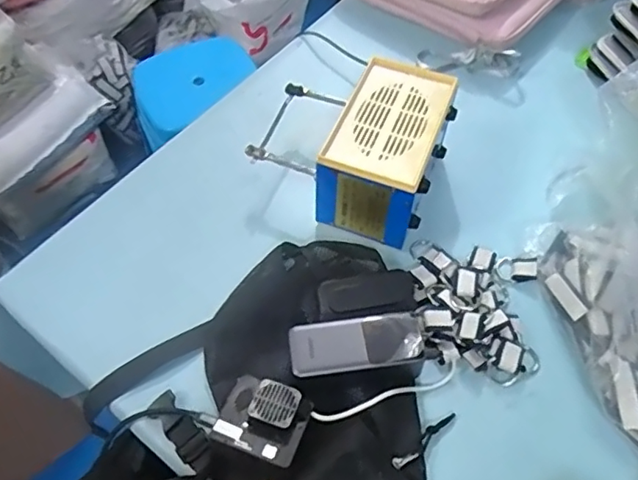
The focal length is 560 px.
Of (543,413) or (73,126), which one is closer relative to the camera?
(543,413)

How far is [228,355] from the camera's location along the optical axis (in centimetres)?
58.5

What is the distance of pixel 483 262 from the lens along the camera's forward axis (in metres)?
0.642

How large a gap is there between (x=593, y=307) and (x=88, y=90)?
129.5cm

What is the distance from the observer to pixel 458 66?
0.839 m

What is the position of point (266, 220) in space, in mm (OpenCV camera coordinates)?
(-66, -25, 695)

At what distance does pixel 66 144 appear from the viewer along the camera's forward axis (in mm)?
1406

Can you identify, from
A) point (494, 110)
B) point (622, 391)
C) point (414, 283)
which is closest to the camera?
point (622, 391)

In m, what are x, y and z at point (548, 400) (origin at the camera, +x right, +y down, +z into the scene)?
(0.230, 0.159, 0.571)

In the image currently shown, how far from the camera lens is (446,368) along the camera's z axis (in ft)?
1.919

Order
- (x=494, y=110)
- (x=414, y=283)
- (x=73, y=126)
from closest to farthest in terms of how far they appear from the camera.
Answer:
(x=414, y=283)
(x=494, y=110)
(x=73, y=126)

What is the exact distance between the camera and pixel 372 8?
895 millimetres

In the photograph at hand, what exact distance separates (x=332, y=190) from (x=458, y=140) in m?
0.232

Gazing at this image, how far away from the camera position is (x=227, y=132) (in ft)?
2.541

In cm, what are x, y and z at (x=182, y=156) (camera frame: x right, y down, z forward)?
(-18.7, -11.5, 75.7)

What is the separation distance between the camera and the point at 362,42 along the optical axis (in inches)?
36.10

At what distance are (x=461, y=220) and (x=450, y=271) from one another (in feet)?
0.285

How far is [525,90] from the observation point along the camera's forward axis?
2.649ft

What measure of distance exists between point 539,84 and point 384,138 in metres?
0.350

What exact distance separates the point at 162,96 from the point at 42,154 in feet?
1.059

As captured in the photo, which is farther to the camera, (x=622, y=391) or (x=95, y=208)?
(x=95, y=208)

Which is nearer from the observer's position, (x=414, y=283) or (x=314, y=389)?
(x=314, y=389)

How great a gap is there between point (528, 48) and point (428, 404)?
573mm
